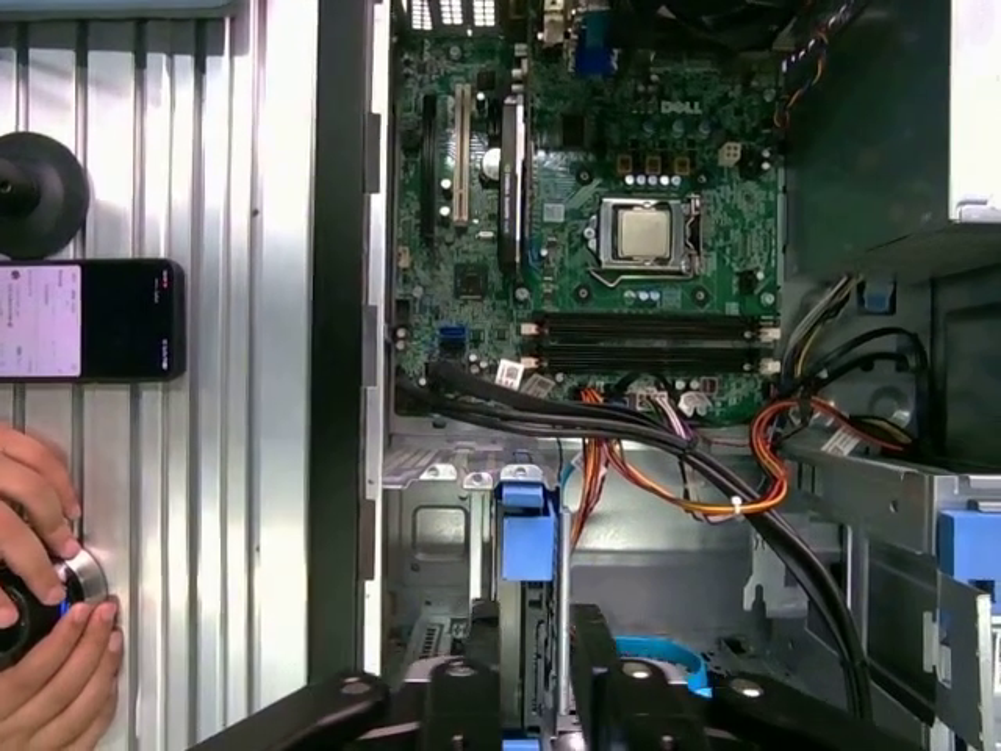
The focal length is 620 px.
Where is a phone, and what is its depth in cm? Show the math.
Pixel: (91, 321)
Opposite edges: (93, 260), (93, 380)
Size in pixels = 380 - 260 = 120 px
Real size ≈ 7.8 cm
Distance from the camera = focal length * real size / size in pixels = 620 * 7.8 / 120 = 40.3 cm
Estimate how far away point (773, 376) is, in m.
0.390
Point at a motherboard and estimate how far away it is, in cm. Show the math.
Pixel: (588, 188)
Opposite edges: (395, 211), (780, 223)
Size in pixels = sqrt((780 - 395)^2 + (223 - 211)^2) = 385 px
Real size ≈ 24.6 cm
Distance from the camera = focal length * real size / size in pixels = 620 * 24.6 / 385 = 39.6 cm
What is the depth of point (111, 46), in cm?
41.0
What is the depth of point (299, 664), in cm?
40.8
